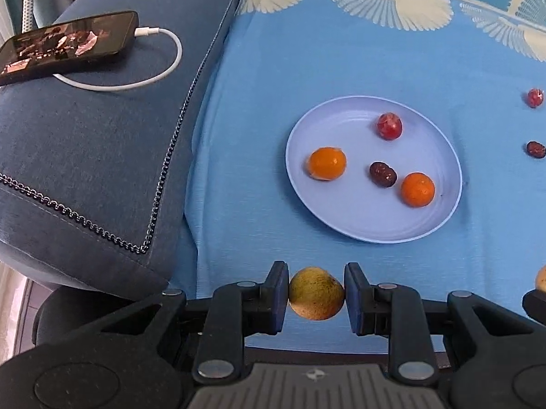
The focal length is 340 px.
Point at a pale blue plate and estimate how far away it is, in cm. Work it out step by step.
Pixel: (364, 211)
Edges: (287, 141), (459, 198)
Span in the image = sqrt((459 - 287)^2 + (198 - 141)^2) = 181 px
Physical span ≈ 19.6 cm
Distance from the camera = focal length * physical span / span in the image = 340 * 19.6 / 181 = 36.8 cm
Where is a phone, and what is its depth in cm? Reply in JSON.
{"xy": [72, 45], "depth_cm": 21.9}
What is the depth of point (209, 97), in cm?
39.9
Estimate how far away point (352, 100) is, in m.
0.406
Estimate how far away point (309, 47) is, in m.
0.496
